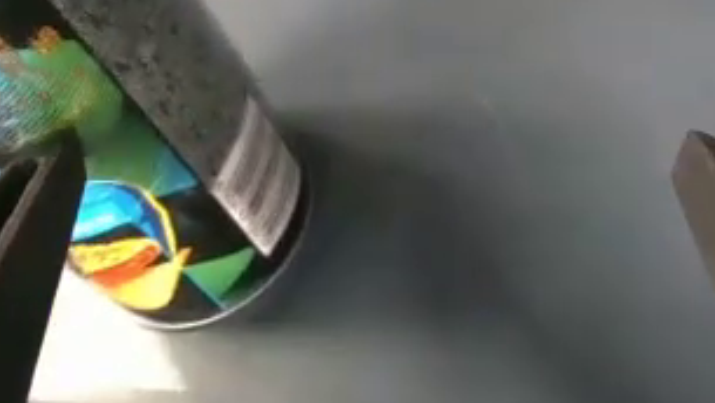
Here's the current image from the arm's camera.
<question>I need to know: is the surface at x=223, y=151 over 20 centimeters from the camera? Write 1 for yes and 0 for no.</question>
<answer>0</answer>
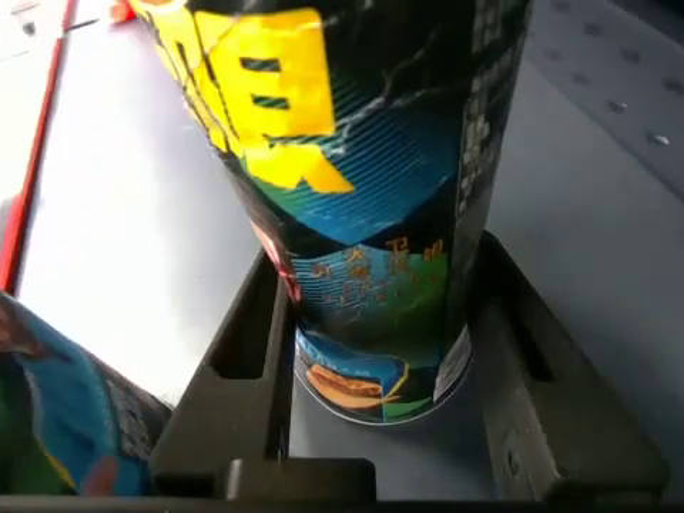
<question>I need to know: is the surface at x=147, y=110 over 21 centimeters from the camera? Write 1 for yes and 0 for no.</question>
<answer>1</answer>
